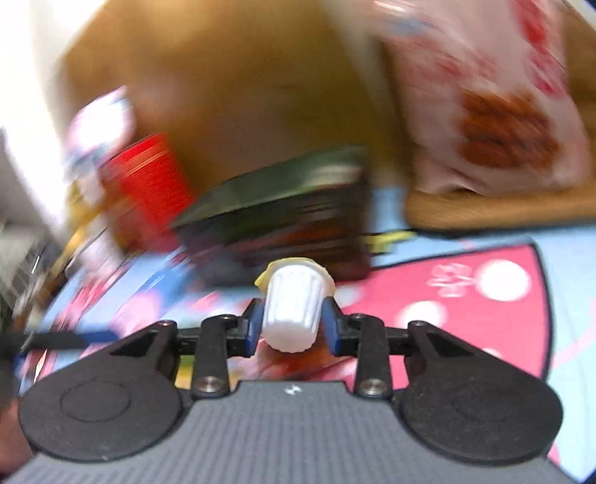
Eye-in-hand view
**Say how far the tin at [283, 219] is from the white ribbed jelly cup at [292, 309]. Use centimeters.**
approx. 10.1 centimeters

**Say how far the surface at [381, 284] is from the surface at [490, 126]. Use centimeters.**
approx. 18.3 centimeters

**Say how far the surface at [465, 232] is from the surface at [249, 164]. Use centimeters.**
approx. 34.8 centimeters

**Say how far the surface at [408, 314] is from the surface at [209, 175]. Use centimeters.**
approx. 43.0 centimeters

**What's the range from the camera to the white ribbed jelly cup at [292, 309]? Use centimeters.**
approx. 13.5 centimeters

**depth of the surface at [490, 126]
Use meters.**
approx. 0.196 meters

